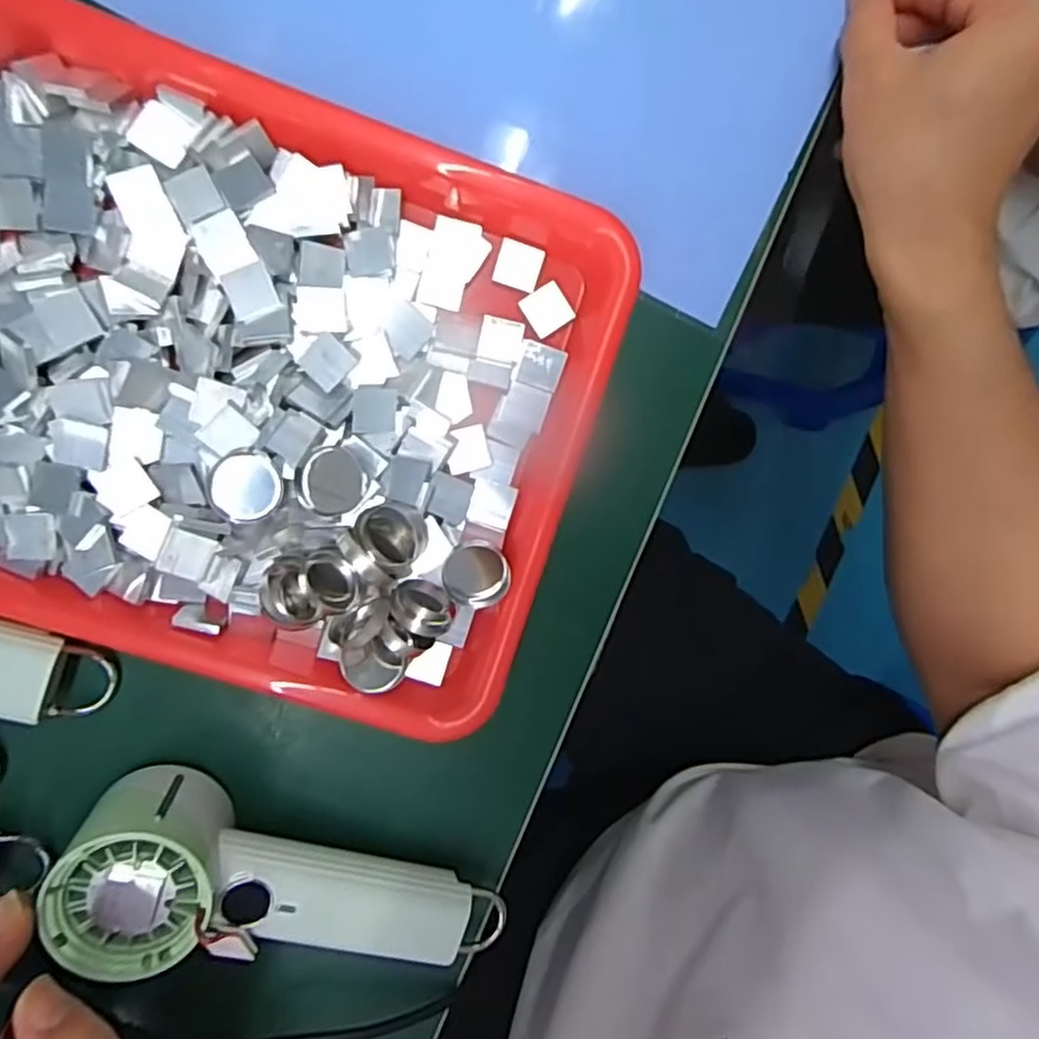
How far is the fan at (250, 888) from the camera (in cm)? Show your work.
Endpoints: (35, 923), (500, 897)
Physical size: about 21.6 cm
Apparent size = sqrt((500 - 35)^2 + (923 - 897)^2) = 466 px
Focal length: about 710 px
Distance = focal length * physical size / apparent size = 710 * 21.6 / 466 = 32.9 cm
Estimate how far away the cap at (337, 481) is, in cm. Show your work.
Endpoints: (333, 445), (333, 517)
Physical size: about 3.2 cm
Apparent size = 517 - 445 = 72 px
Distance = focal length * physical size / apparent size = 710 * 3.2 / 72 = 31.6 cm
